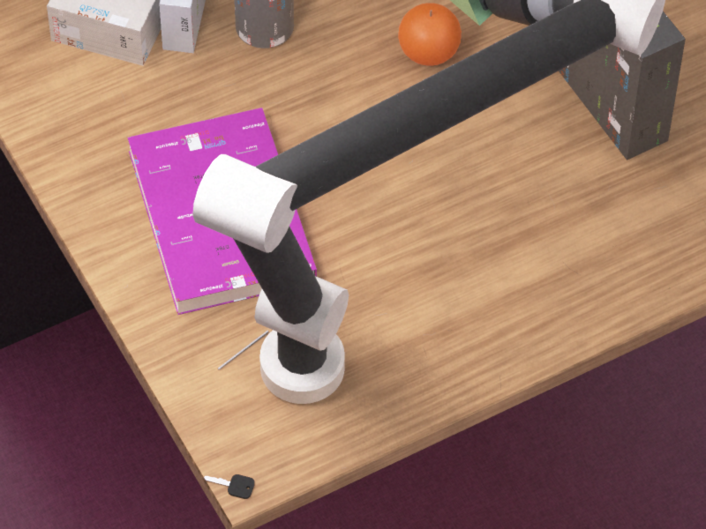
From this vantage point, how far off is the key at column 236, row 485, in m? No need to be exact. Just the number.
Answer:
3.2
From this vantage point, how far off is the box at column 107, row 26, in m? No need to be exact. Just the number.
Answer:
3.5
Find the distance between the spot at pixel column 121, row 153 and the camera. I need it in m. No need to be exact. Just the number.
Answer:
3.5
From where the camera sits, does the spot at pixel column 317, row 292 lie nearer than the spot at pixel column 208, row 12?
Answer:
yes
How far into the scene is the spot at pixel column 163, row 256, counting from the camera, in m? No need to be exact. Just the number.
Answer:
3.4
Depth reading at the spot at pixel column 325, row 357, in m? No need to be exact. Just the number.
Answer:
3.3
How far apart, point to point, are the spot at pixel column 213, row 158 and the box at column 107, row 26, in m? No need to be exact. Just the number.
Answer:
0.2
